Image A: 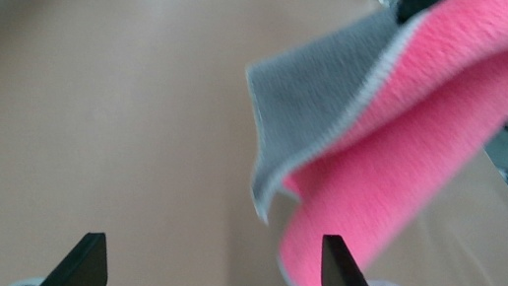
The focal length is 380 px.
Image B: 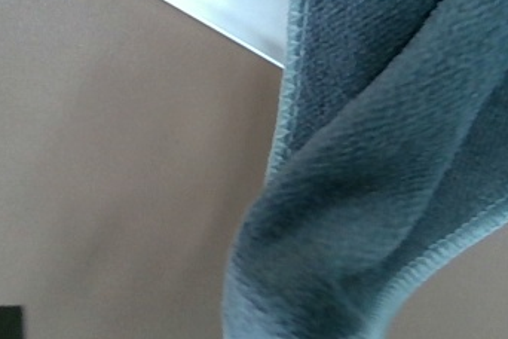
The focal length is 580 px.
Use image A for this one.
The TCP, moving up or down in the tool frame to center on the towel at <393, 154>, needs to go 0.7 inches up.
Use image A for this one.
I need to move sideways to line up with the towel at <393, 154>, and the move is 4.4 inches right.
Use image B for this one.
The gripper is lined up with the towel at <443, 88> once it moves 2.5 inches right and 2.7 inches up.
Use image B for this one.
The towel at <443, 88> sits 5.1 inches from the camera.
